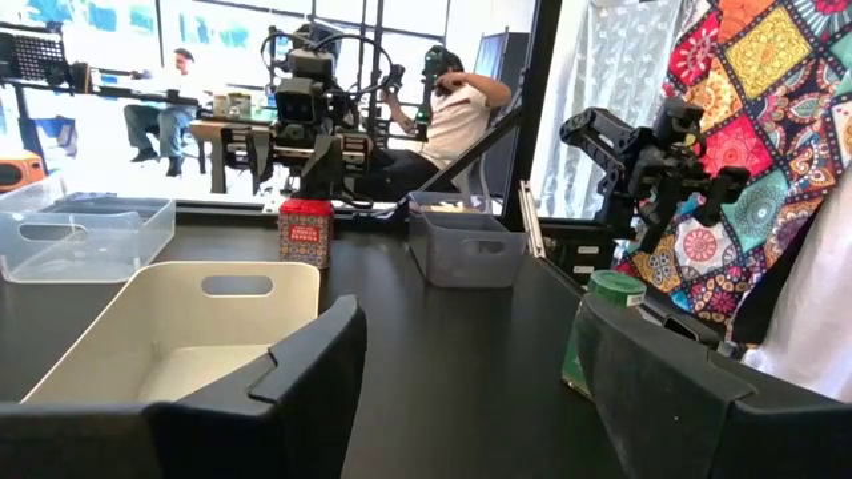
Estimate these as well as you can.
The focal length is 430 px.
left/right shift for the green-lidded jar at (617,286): 14.4 cm to the right
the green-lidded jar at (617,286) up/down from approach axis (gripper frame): 10.0 cm down
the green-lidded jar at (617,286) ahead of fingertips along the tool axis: 22.7 cm
